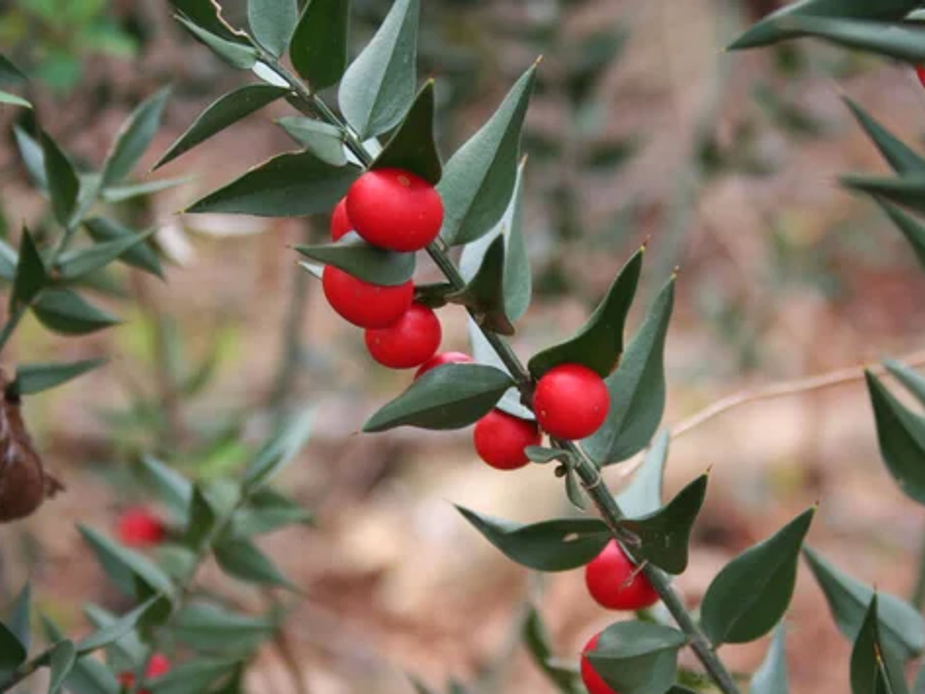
**What would you say the width of the ripe red fruit at 394,210 is?**
1.1 centimetres.

**Can u tell how long the green leaf at 636,390 is**
2.6 centimetres.

**Which one is more distant from the lens: the ripe red fruit at 394,210 or the green leaf at 636,390?**
The green leaf.

**Give me a length estimate for the pointed green leaf at 485,171.**
2.3 centimetres.

**How far from the camera would you say the pointed green leaf at 485,171 is?**
22.5 centimetres.

